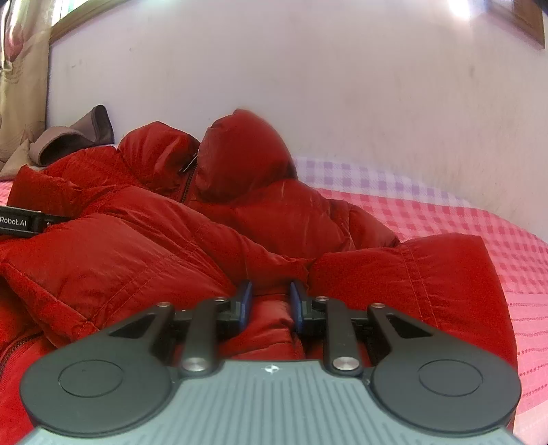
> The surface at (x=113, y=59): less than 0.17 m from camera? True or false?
False.
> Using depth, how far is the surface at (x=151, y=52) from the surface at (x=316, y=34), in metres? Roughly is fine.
0.30
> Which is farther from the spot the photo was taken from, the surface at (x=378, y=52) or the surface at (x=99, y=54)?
surface at (x=99, y=54)
